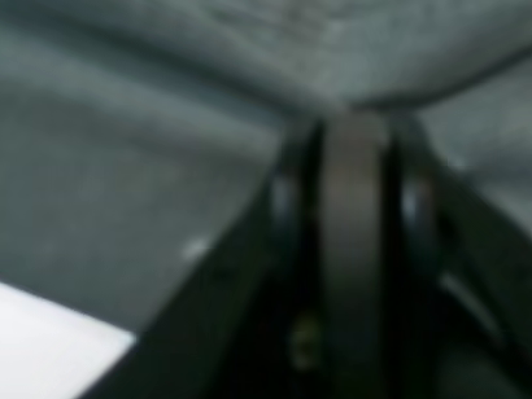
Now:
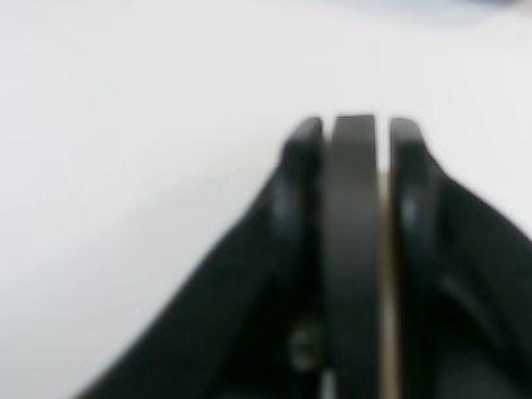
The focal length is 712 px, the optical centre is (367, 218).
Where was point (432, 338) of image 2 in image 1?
on the gripper
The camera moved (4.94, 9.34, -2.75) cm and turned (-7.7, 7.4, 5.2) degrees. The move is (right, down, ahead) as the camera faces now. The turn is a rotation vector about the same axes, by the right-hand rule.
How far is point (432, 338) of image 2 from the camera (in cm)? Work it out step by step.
Same point in image 1: it moves with the camera, so can't triangulate
Depth by eye ≈ 9.0 cm
